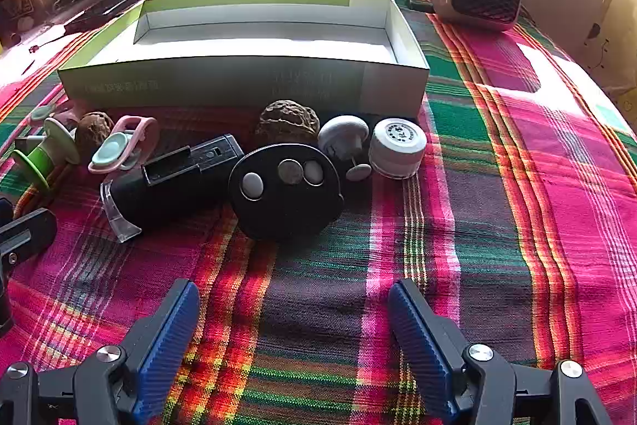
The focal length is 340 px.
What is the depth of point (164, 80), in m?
0.188
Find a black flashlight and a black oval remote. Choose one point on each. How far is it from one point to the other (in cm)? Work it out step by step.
Black flashlight: pixel (173, 183), depth ≈ 13.5 cm
Black oval remote: pixel (285, 189), depth ≈ 13.6 cm
Offset in the image plane ≈ 4.7 cm
Depth offset = 13.6 − 13.5 = 0.1 cm
Distance = √(offset in the image plane² + depth offset²) = √(4.7² + 0.1²) = 4.7 cm
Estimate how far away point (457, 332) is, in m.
0.081
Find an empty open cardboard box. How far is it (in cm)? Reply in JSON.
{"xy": [239, 81], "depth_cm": 18.7}
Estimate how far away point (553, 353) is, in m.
0.098
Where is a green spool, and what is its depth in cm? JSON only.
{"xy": [43, 156], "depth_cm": 14.6}
